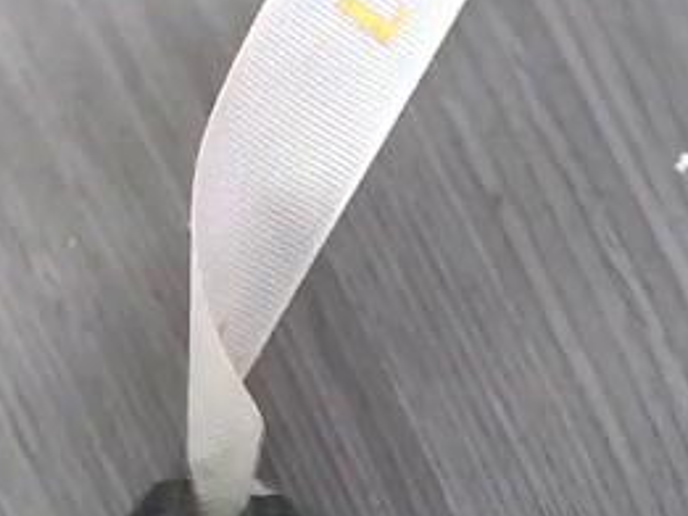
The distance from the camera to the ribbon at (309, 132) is 15.5 cm.
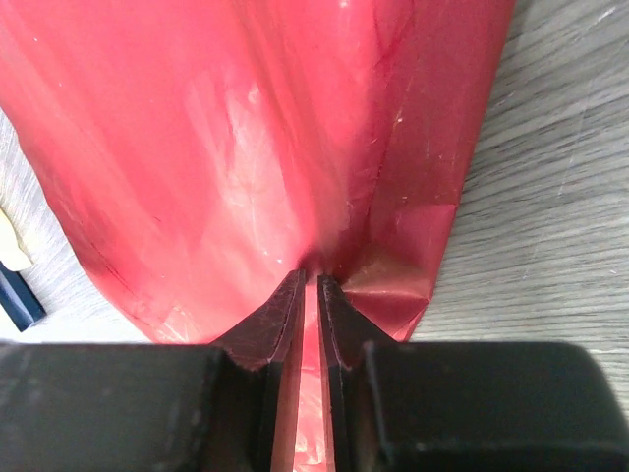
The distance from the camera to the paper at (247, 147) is 14.6 cm.
